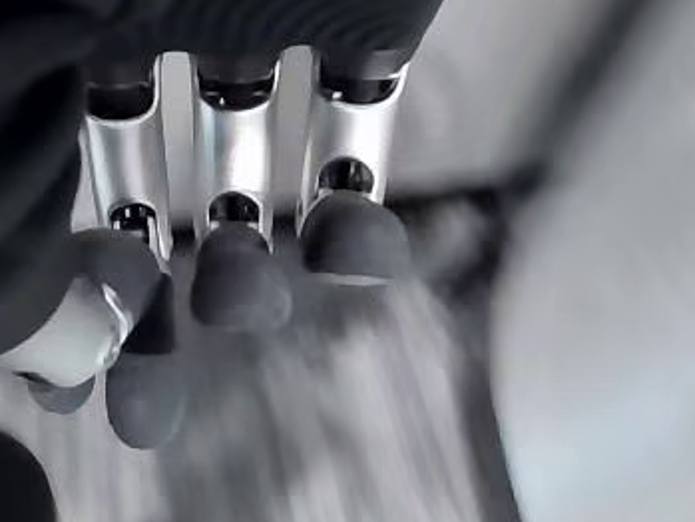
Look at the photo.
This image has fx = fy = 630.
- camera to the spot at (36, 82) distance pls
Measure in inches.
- It's 2.3 in away.
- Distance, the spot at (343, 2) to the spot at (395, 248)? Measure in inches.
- The distance is about 2.8 in.
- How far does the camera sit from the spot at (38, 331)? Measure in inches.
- Somewhere near 3.2 in.
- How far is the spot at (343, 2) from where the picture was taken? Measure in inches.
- Its depth is about 3.1 in.
